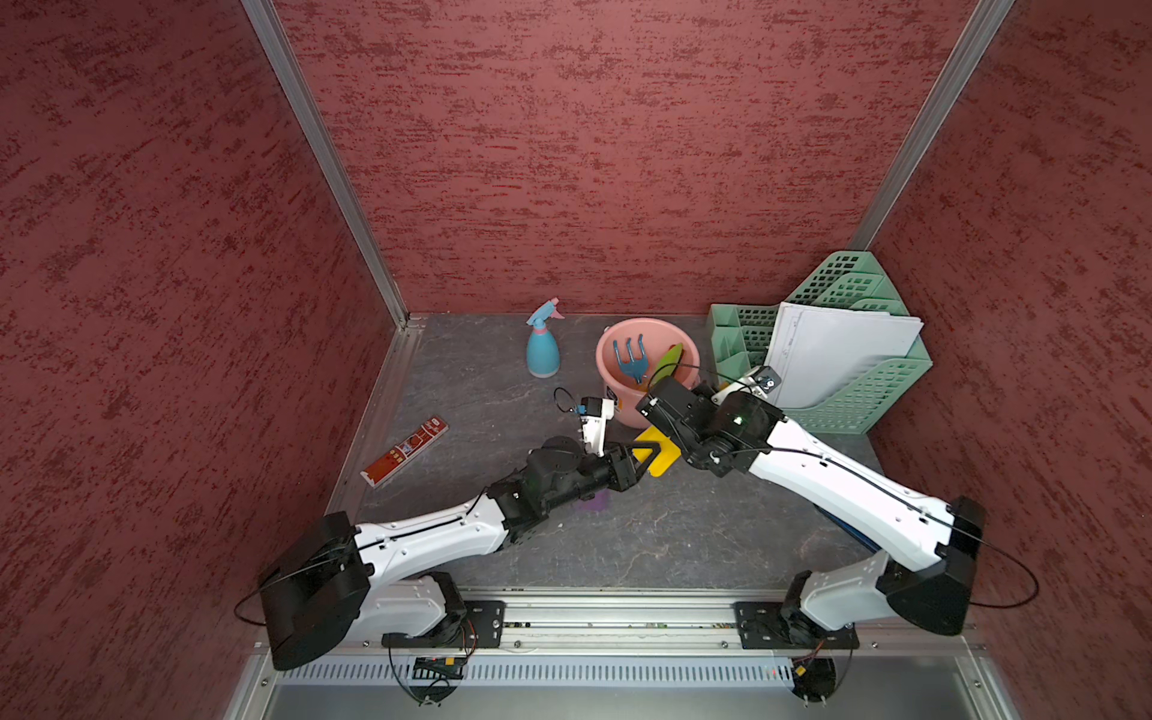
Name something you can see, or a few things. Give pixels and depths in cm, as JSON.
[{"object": "teal spray bottle pink trigger", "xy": [543, 353], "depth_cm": 106.0}, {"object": "aluminium base rail", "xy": [504, 654], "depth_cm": 72.9}, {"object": "red flat box", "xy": [378, 472], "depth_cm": 92.6}]
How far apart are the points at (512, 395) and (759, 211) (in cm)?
73.1
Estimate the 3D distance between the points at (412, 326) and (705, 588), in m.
0.99
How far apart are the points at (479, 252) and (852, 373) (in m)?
0.90
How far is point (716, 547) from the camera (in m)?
0.84
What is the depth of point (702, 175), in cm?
94.1
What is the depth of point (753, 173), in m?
0.94
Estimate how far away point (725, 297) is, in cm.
122.6
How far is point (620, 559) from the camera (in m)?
0.83
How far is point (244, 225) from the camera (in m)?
0.70
